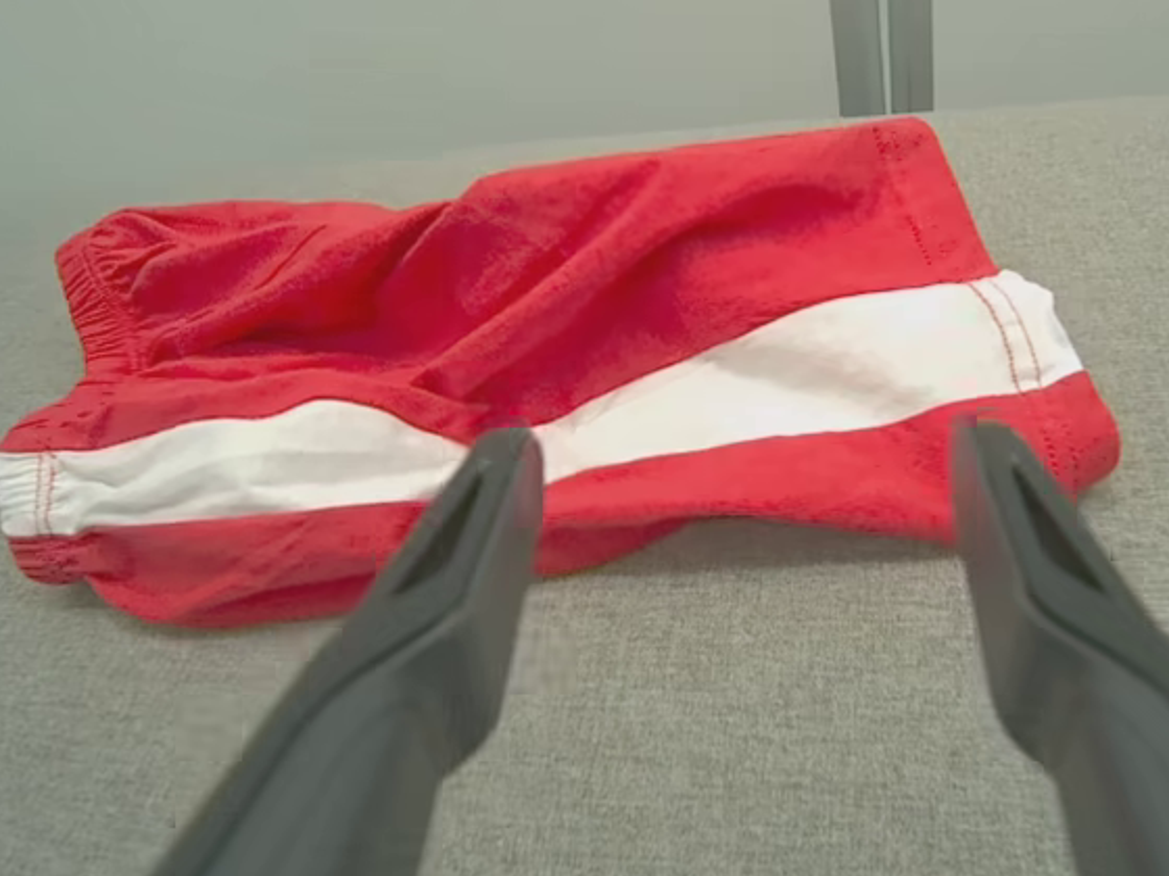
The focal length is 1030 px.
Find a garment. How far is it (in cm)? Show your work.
Position in the image: (723, 307)
Opposite edges: (2, 439), (1053, 315)
Apparent size = sqrt((1053 - 2)**2 + (439 - 315)**2) = 1058 px
Actual size ~ 29.0 cm
Depth = focal length * actual size / apparent size = 1030 * 29.0 / 1058 = 28.2 cm
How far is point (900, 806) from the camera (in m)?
0.212
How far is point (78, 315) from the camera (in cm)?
37.9
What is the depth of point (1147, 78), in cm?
77.0
